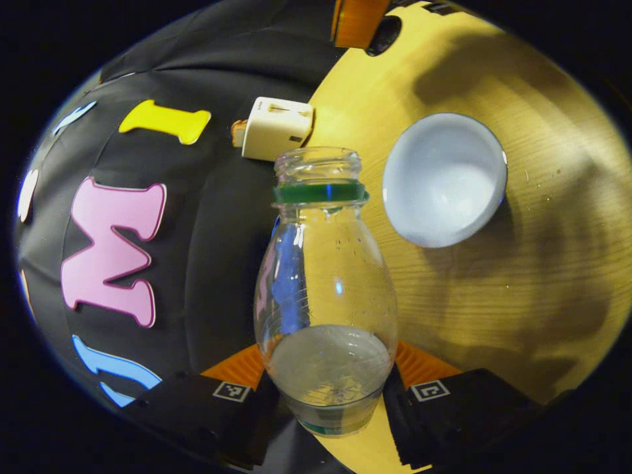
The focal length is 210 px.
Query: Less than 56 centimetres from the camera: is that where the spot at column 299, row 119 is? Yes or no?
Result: Yes
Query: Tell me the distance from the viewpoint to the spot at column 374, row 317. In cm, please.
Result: Its depth is about 7.0 centimetres.
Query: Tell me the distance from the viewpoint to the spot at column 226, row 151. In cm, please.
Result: 51.7 centimetres, roughly.
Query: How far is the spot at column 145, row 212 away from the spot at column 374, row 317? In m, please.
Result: Straight line: 0.526 metres.
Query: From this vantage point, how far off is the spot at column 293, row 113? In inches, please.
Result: Around 16.2 inches.
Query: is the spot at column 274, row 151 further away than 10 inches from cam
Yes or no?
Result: Yes
